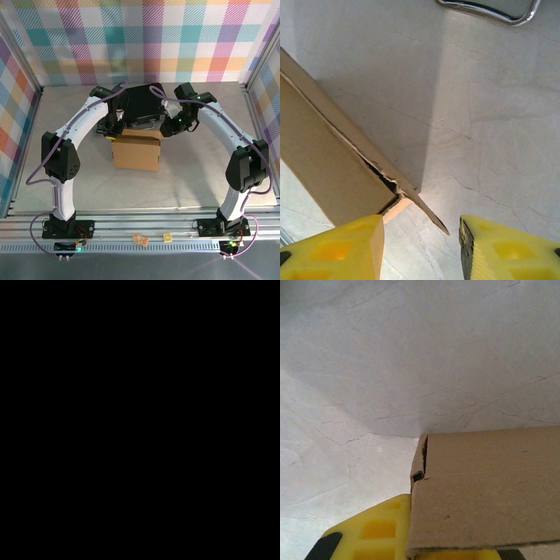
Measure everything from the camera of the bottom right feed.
1. Less than 10 centimetres between the lens and pixel (392, 302)? Write 1 for yes and 0 for no.
0
2. If you measured from the camera, how much farther would pixel (356, 434) be than pixel (429, 332)? Give it in centimeters. Round it.
4 centimetres behind.
3. What distance separates pixel (345, 367) from the camera? Give it in centimeters. Round it.
Close to 20 centimetres.
4. Which of pixel (493, 532) or pixel (525, 298) is the shorter distance from the camera?
Pixel (493, 532) is closest.
5. Please determine how far apart pixel (525, 298) and pixel (345, 367) are. Give it in centimeters. Round it.
roughly 15 centimetres
6. How much distance separates the camera from pixel (534, 402)? Give it in centimeters. Round it.
Roughly 21 centimetres.
7. Please give distance of pixel (429, 332) from pixel (534, 402). Give it in centimeters. Round it.
Best guess: 11 centimetres.
